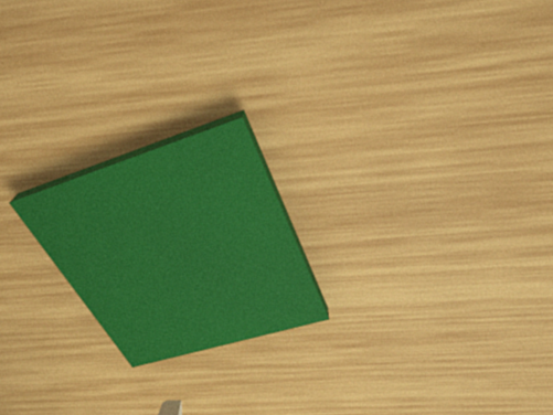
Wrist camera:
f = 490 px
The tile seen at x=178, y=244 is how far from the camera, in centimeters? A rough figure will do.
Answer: 21 cm.
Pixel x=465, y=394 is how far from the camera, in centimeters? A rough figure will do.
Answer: 27 cm.
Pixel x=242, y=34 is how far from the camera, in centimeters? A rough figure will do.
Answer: 17 cm.
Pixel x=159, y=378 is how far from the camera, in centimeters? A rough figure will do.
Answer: 27 cm.
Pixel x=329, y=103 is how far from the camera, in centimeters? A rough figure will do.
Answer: 18 cm.
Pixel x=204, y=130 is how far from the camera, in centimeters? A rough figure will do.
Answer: 18 cm.
